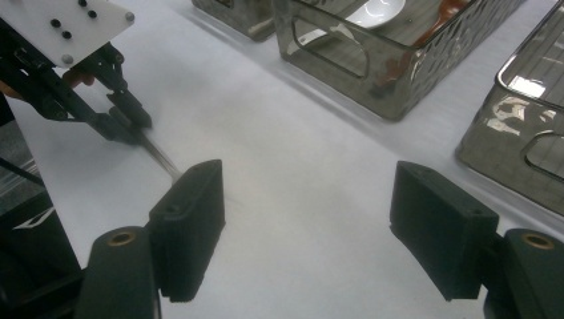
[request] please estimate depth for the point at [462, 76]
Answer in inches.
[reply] 10.5
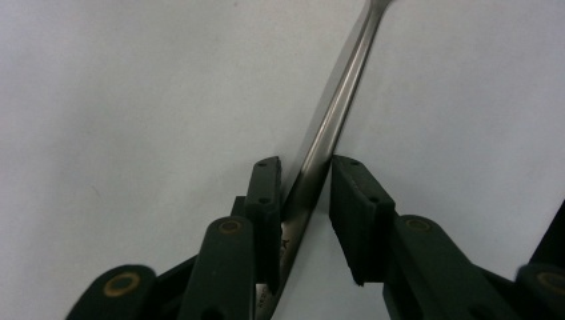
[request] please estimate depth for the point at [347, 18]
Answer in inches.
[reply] 4.1
